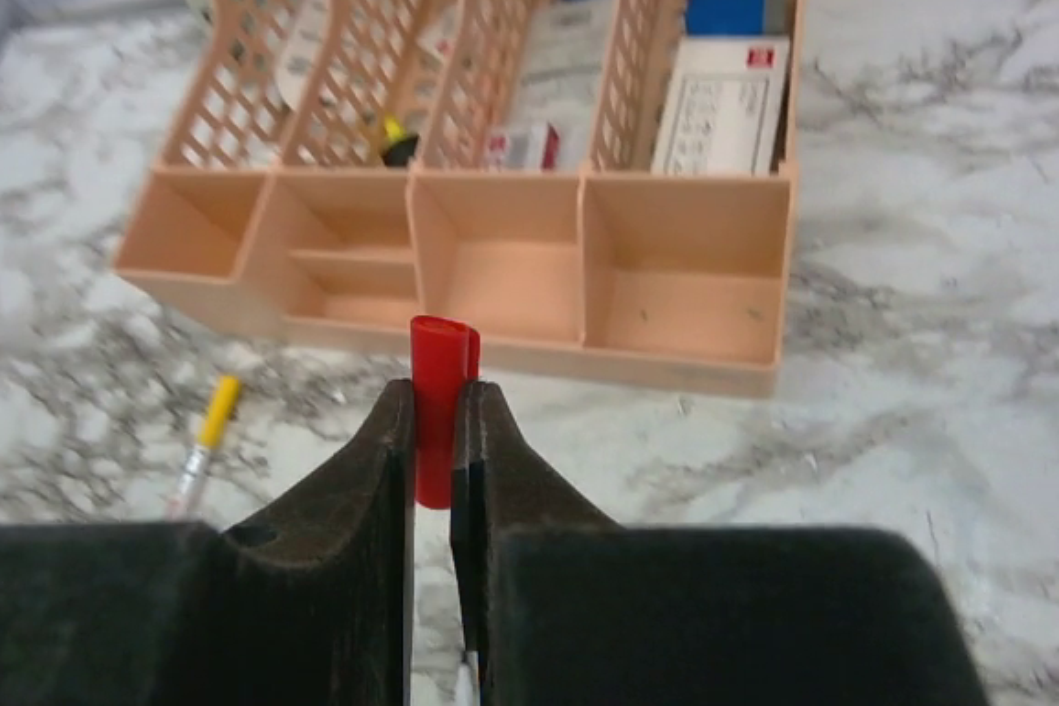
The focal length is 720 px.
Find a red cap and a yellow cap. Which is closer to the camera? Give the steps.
Red cap: pixel (446, 347), depth ~ 14.0 cm
Yellow cap: pixel (222, 402), depth ~ 41.3 cm
Compare the depths: 14.0 < 41.3
Closer: red cap
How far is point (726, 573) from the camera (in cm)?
3.3
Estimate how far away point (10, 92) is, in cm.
63.5
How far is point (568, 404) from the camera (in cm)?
35.8
